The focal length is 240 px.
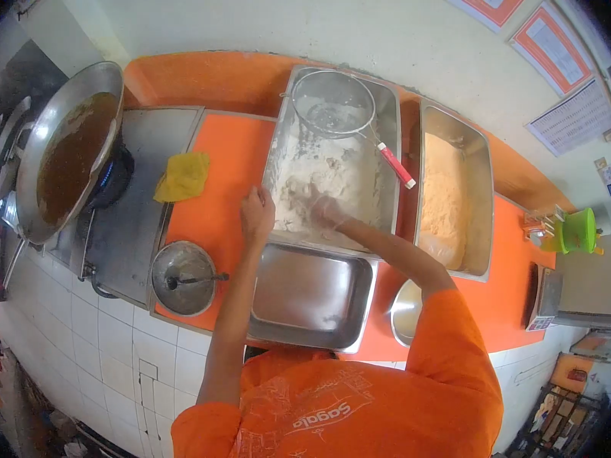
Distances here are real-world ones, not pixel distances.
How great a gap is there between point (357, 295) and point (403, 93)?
661 millimetres

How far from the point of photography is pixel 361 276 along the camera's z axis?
627mm

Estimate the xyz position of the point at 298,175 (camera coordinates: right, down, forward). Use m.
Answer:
(-0.020, -0.152, 0.662)

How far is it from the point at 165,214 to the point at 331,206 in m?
0.483

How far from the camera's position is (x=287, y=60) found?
1.941ft

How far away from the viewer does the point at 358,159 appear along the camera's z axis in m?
0.704

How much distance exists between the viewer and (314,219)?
0.587m

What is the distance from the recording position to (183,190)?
613mm

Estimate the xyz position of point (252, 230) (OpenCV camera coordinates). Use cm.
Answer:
(-10.7, 0.3, 46.5)

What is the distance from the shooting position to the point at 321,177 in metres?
0.670

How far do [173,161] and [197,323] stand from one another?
0.485 m

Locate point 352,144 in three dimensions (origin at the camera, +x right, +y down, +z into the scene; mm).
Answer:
(150, -269, 703)

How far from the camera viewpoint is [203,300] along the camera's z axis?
0.574m

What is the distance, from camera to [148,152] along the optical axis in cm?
64.1

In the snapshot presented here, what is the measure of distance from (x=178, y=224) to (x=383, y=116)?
705 millimetres

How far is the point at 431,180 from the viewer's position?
0.707 m

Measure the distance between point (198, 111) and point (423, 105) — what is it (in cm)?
73.5

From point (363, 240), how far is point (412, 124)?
1.607 ft
